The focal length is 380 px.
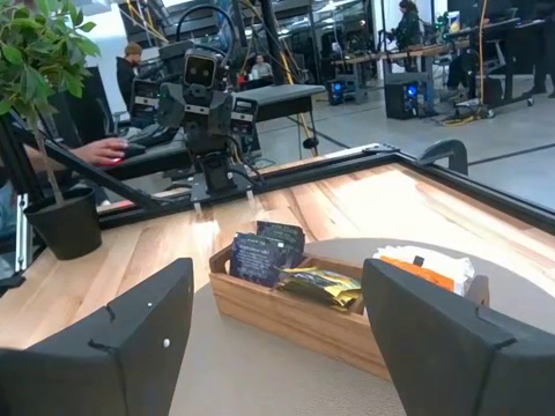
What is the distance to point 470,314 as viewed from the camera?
0.242 feet

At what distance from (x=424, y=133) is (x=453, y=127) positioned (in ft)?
1.05

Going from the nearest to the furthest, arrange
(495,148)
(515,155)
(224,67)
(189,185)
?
(224,67) < (189,185) < (515,155) < (495,148)

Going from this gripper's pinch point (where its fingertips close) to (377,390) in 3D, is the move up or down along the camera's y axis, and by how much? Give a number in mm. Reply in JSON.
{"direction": "down", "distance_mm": 117}

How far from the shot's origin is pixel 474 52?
4.51 meters

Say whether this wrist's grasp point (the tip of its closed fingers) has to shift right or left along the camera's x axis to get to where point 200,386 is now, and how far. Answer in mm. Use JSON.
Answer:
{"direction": "left", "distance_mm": 67}

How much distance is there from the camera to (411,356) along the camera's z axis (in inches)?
3.31

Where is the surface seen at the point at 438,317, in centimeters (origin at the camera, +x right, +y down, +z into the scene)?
(3.1, 2.1, 7.4)

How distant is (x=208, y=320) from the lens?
1.298 feet

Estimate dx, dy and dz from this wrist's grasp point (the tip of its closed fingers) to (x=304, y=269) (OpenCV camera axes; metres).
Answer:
(0.022, 0.036, 0.230)

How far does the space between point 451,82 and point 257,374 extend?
537.3 centimetres

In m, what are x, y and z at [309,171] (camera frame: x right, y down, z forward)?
(0.065, -0.077, 0.805)

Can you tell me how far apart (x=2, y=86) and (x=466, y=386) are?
2.069ft

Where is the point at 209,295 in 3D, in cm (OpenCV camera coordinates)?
(-8.1, 10.4, 44.2)

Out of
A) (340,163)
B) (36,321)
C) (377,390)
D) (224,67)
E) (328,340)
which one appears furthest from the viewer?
(340,163)

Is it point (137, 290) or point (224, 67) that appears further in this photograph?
point (224, 67)

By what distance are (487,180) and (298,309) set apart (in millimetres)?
2880

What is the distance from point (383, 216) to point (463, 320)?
1.675ft

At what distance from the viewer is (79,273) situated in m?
0.56

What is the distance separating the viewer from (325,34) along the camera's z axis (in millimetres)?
5409

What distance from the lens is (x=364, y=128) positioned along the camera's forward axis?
504.0 centimetres

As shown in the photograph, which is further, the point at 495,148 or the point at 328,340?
the point at 495,148

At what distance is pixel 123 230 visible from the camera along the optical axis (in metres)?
0.70

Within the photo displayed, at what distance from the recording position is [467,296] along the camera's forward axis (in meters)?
0.27

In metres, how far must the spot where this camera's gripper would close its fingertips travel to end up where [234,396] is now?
0.23

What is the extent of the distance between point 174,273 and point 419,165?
26.85 inches

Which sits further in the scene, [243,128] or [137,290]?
[243,128]
